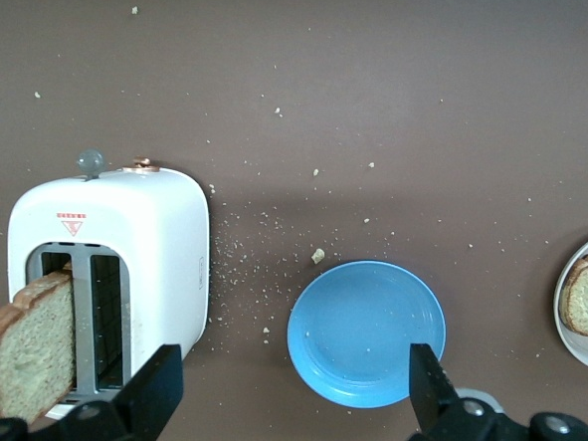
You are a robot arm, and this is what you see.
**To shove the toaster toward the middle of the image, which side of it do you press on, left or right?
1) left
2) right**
1

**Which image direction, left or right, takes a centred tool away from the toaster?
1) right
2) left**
1

